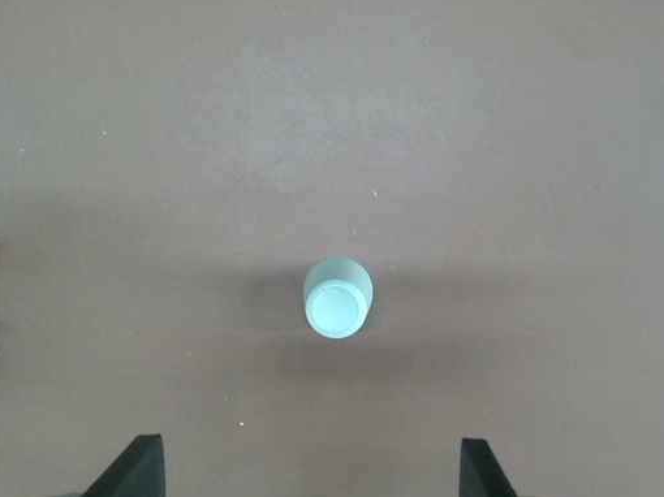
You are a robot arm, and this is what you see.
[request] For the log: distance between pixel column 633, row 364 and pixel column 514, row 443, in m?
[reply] 0.159 m
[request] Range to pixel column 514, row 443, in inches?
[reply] 22.1 in
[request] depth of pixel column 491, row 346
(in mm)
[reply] 548 mm
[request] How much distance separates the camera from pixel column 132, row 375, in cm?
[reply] 56.5 cm
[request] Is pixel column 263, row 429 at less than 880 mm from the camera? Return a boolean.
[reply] true
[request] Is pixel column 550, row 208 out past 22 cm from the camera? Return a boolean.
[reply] true
